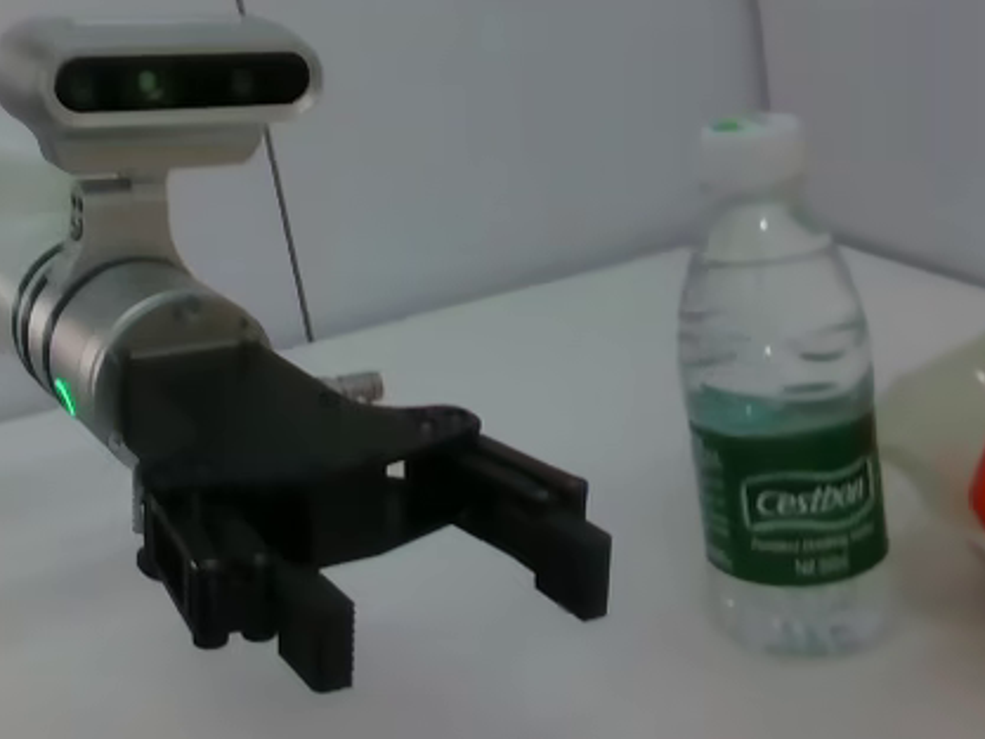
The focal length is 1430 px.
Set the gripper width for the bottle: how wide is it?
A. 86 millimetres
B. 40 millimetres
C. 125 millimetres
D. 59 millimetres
D

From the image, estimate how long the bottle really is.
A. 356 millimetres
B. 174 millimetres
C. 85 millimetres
B

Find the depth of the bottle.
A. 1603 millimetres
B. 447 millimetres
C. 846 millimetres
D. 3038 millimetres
B

